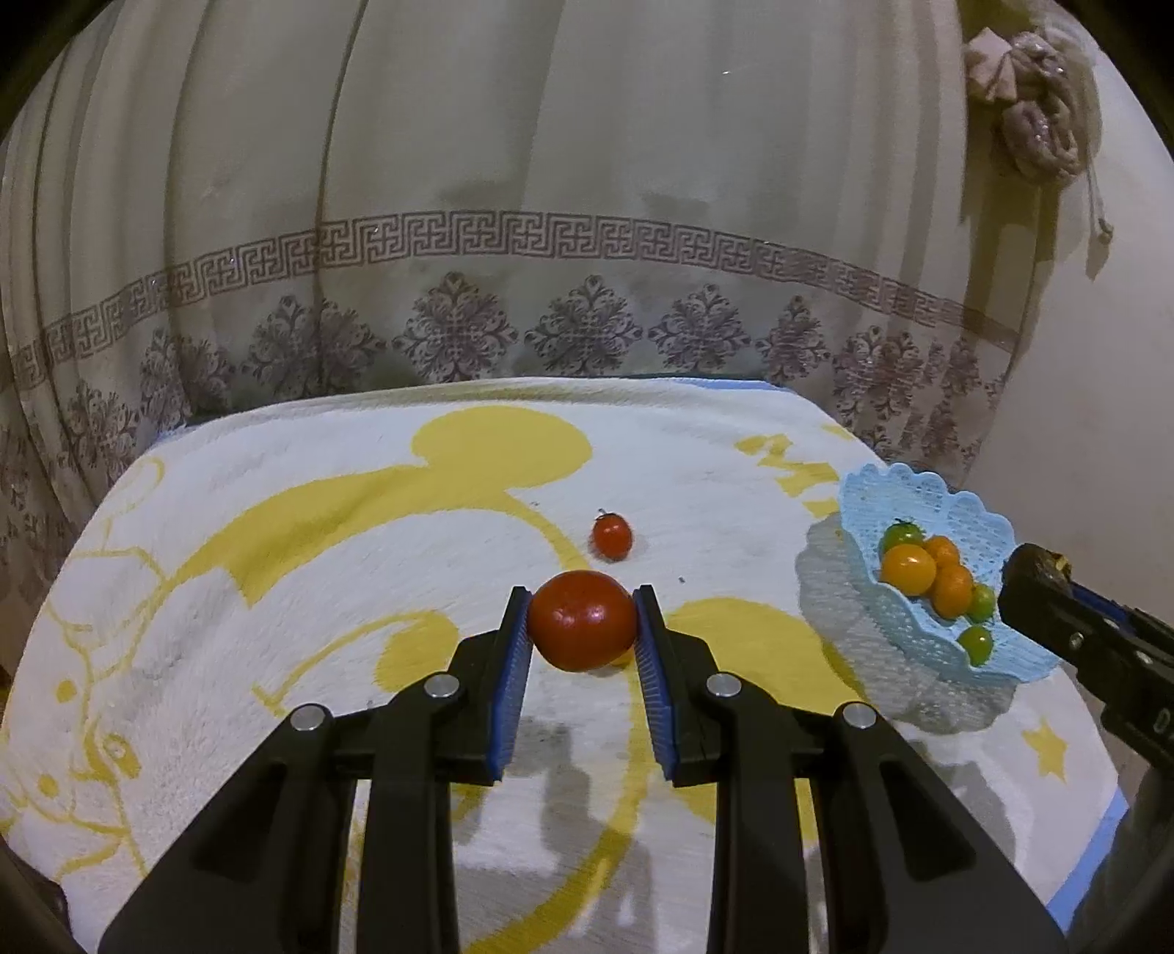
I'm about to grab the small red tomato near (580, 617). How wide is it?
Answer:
1.0 in
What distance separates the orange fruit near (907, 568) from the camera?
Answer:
9.5 in
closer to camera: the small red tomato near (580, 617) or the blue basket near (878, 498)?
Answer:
the small red tomato
